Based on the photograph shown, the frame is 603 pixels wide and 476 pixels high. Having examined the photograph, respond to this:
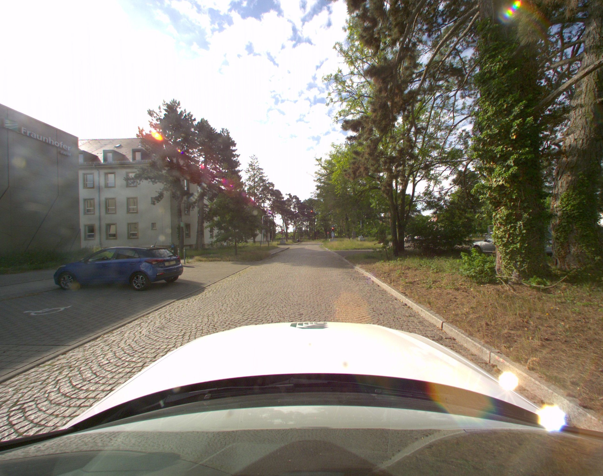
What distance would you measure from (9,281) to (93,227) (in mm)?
27106

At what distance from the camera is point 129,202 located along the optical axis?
3171 centimetres

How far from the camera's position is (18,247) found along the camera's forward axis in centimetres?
1450

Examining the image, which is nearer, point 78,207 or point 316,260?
point 316,260

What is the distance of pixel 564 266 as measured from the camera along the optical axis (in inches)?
222

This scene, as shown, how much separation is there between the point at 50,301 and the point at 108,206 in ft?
108

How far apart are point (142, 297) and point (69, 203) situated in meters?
18.0

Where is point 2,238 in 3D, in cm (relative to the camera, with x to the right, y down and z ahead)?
(-1841, 10, 1371)

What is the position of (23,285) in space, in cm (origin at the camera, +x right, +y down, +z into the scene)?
(-1046, 180, 836)

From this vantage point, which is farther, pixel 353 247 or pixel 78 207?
pixel 353 247

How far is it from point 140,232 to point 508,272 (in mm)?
36856

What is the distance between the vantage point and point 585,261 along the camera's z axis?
5335mm

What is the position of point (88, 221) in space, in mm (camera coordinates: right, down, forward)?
(-29406, -2068, 30501)

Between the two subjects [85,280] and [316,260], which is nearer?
[85,280]

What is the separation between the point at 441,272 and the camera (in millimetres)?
5870

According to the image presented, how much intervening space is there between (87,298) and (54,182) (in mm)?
16757

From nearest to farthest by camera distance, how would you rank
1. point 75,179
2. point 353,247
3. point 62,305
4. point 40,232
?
point 62,305, point 40,232, point 75,179, point 353,247

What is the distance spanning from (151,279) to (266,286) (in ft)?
12.8

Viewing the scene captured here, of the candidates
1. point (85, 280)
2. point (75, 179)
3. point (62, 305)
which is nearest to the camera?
point (62, 305)

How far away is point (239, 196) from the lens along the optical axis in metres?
19.4

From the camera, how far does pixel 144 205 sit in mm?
30346

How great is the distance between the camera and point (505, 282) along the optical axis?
4.89 m

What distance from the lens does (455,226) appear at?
39.4 feet
